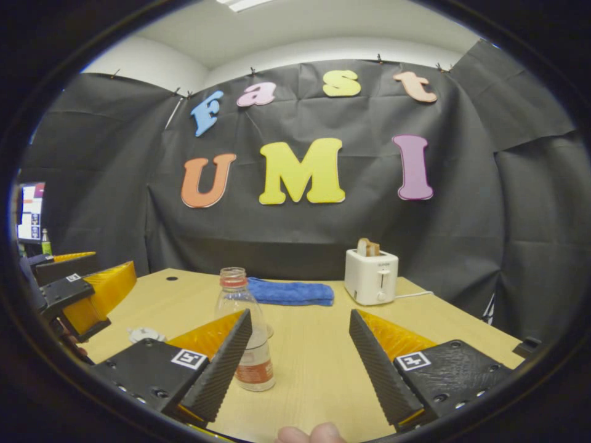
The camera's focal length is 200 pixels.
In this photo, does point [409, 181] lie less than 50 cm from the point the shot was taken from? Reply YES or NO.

NO

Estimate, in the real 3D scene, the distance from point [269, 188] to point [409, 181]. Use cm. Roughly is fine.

58 cm

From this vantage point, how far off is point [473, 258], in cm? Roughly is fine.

61 cm

